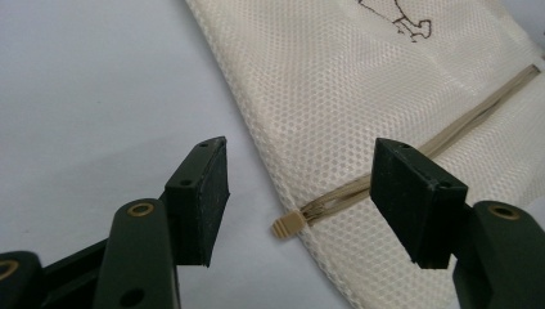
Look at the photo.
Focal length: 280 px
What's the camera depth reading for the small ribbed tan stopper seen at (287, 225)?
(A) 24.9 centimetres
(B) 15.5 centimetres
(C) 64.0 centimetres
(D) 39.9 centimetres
(B)

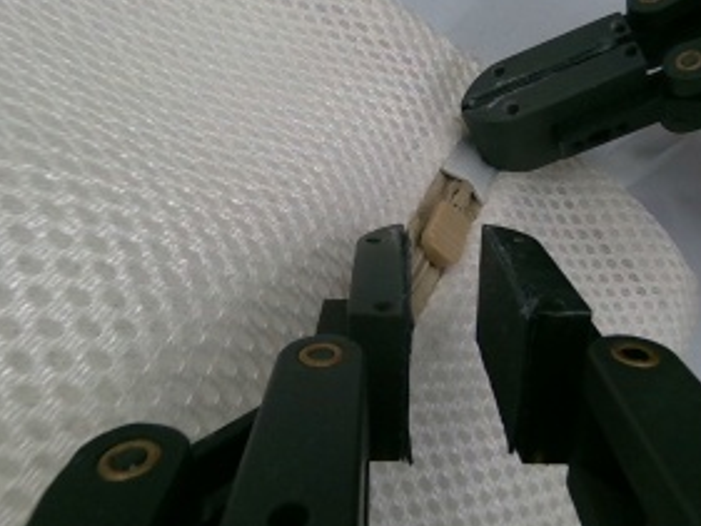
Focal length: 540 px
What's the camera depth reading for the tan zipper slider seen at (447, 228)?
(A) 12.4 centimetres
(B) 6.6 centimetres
(A)

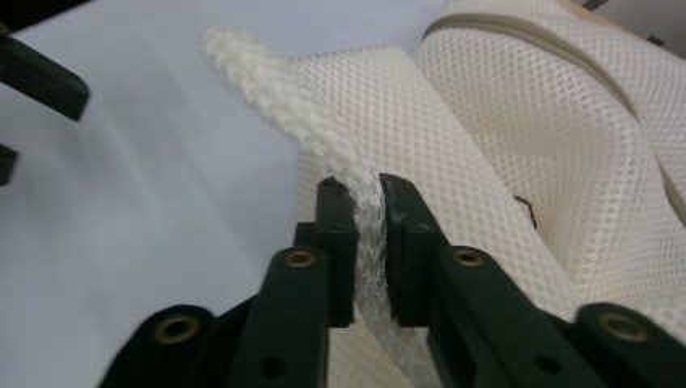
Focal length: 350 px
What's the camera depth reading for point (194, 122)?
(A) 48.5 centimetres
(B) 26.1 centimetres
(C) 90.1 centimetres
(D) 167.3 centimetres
(B)

